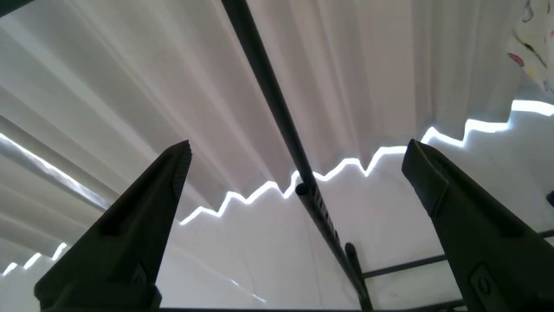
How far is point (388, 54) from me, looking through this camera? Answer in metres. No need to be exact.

0.98 metres

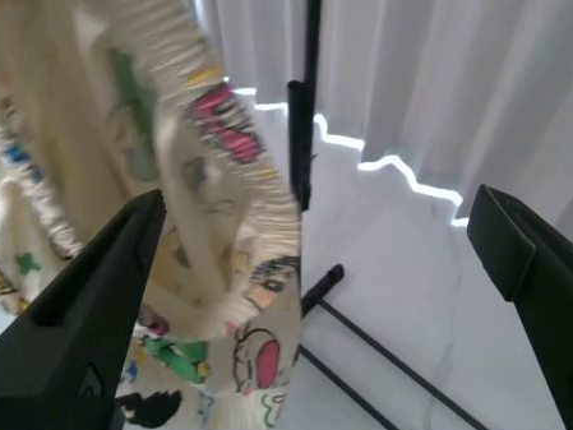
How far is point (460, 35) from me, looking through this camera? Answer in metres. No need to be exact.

1.02 metres

